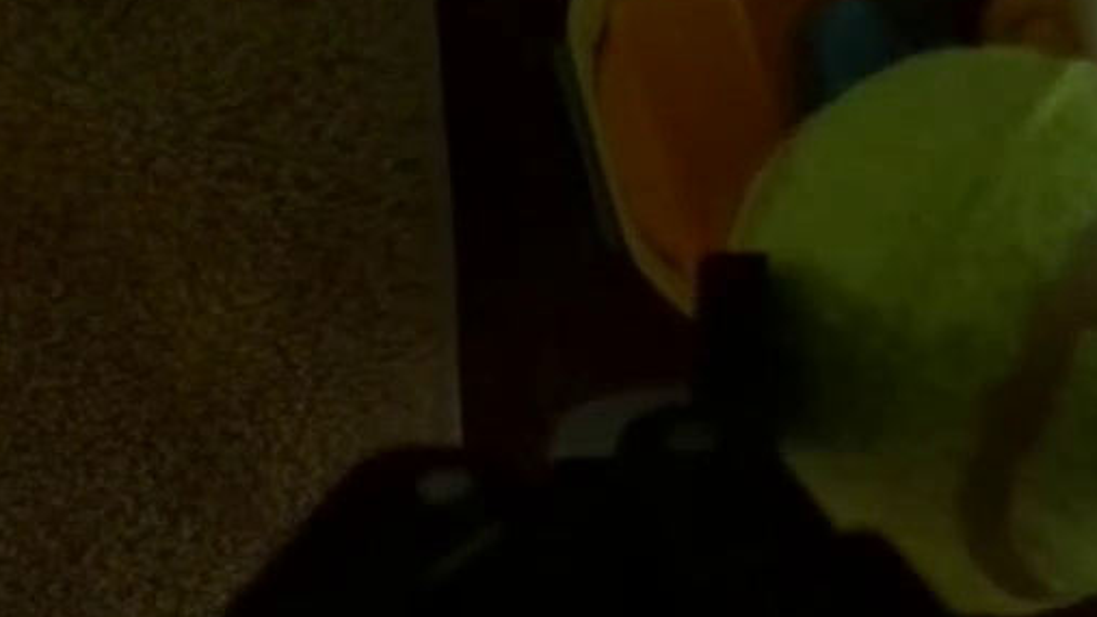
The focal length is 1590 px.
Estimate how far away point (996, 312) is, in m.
0.156
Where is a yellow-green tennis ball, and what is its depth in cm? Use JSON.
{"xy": [1011, 245], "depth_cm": 15.7}
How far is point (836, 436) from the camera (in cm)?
16.3
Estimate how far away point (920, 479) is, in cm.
16.1
